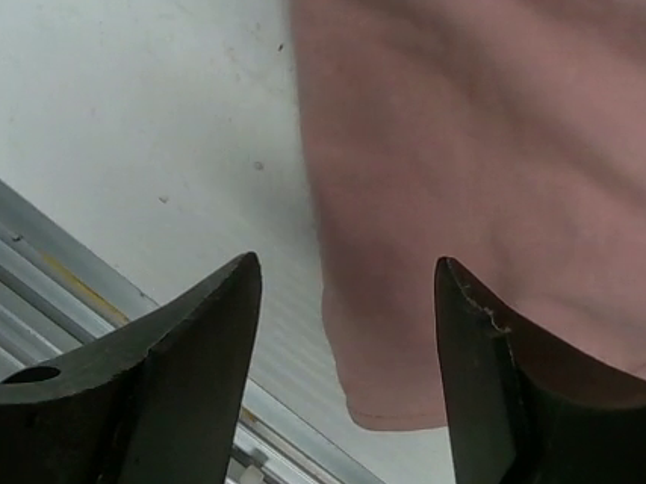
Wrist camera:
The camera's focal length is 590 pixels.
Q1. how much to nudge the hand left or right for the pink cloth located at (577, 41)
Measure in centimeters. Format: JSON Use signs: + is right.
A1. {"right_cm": 6.2}

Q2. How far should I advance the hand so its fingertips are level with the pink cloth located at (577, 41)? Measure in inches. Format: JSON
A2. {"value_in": 2.2}

